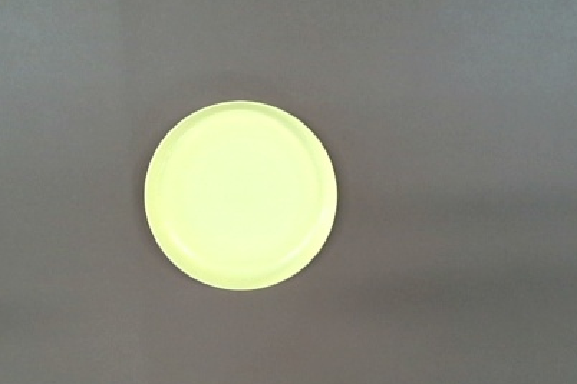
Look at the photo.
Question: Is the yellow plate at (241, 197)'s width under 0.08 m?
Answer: no

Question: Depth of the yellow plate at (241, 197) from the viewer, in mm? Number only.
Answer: 550

